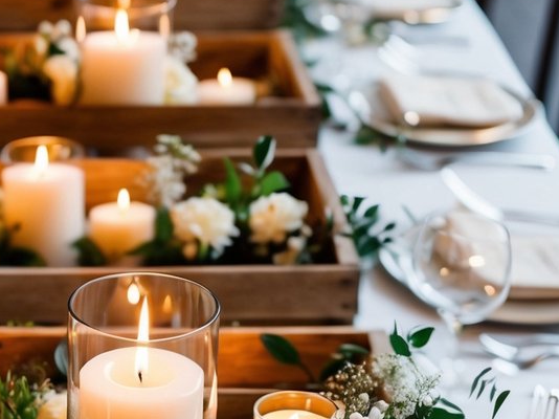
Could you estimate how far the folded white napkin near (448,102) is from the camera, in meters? Close to 2.164 m.
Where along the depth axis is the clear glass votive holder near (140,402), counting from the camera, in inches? It's roughly 53.4 in from the lens.
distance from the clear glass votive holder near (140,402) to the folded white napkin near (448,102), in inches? My estimate is 35.6 in.
